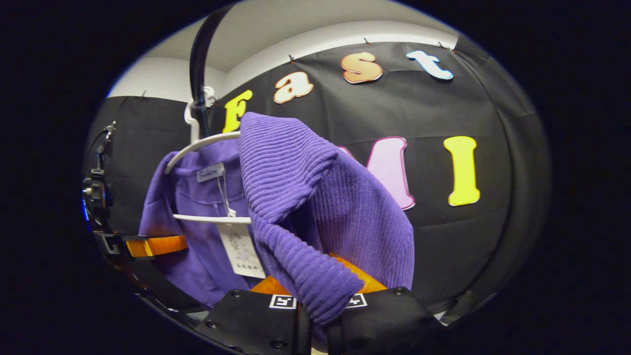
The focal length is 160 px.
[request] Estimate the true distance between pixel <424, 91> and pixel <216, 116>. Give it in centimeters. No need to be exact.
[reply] Around 130 cm, point to point.
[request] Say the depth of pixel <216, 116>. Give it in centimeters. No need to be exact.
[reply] Somewhere near 93 cm.
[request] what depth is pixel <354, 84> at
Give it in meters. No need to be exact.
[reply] Looks like 0.55 m.
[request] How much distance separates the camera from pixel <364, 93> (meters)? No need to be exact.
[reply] 0.53 m, roughly.
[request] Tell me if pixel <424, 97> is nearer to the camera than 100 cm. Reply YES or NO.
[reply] YES
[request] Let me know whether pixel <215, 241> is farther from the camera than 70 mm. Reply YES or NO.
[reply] YES
